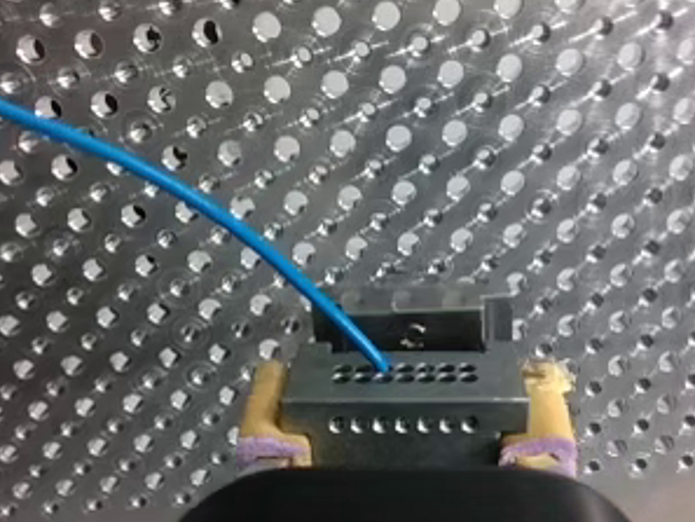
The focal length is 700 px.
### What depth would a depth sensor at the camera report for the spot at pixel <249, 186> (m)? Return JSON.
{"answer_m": 0.259}

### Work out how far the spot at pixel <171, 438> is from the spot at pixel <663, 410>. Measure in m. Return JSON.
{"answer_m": 0.207}

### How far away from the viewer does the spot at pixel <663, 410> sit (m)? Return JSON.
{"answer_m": 0.283}

